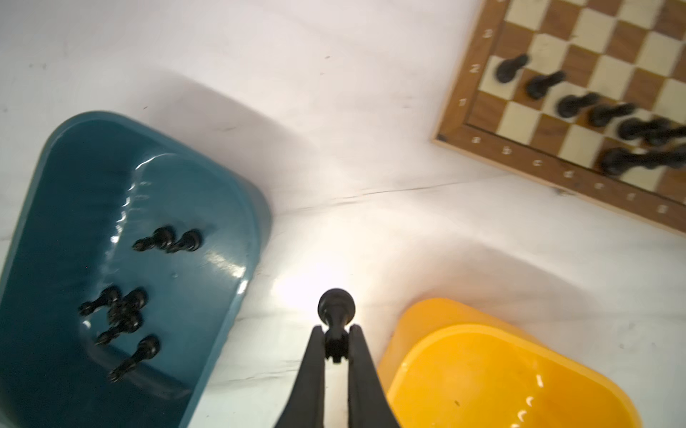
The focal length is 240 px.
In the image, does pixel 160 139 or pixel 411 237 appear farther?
pixel 411 237

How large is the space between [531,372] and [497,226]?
0.423 feet

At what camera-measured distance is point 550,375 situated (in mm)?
209

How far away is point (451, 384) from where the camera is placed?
22.2cm

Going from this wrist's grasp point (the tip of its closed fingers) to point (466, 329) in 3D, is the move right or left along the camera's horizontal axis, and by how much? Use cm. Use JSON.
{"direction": "right", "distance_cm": 8.6}

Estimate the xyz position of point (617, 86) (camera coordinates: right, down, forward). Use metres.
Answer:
(0.215, -0.082, 0.182)

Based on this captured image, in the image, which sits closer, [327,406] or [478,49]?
[478,49]

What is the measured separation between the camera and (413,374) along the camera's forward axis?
0.223m

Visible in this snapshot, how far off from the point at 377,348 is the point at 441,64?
247 millimetres

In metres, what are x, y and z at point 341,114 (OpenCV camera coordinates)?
(0.006, -0.073, 0.213)

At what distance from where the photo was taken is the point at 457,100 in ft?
0.626

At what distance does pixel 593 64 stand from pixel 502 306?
7.67 inches

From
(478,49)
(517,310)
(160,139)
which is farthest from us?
(517,310)

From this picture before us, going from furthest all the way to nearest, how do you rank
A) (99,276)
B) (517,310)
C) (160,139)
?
1. (99,276)
2. (517,310)
3. (160,139)

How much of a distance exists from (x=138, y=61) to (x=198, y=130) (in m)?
0.081

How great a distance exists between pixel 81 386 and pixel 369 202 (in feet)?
1.005

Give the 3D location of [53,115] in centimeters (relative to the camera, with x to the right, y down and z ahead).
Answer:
(-27.2, -7.9, 23.1)

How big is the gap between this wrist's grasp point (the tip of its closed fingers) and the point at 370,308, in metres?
0.141

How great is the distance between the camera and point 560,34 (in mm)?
182

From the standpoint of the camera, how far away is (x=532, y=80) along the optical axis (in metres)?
0.181

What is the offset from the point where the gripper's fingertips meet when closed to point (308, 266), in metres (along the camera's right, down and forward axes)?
(-0.024, 0.006, 0.131)

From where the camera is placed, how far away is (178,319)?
237mm

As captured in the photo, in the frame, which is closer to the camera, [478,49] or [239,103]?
[478,49]

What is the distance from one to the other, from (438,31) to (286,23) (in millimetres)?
131

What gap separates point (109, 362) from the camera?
240 millimetres

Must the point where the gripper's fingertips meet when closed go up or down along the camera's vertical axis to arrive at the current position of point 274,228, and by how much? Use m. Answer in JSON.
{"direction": "up", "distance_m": 0.028}

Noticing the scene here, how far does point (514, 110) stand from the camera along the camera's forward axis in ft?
0.616
